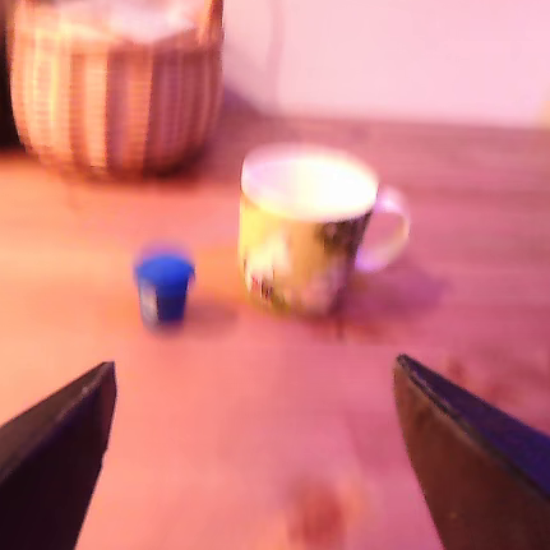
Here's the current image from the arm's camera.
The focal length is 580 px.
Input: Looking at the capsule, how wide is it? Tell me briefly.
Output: Best guess: 29 mm.
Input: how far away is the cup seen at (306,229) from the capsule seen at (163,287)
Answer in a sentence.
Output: That's roughly 85 mm.
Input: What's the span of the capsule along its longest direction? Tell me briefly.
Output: Estimated 45 mm.
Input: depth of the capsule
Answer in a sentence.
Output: I'd say 314 mm.
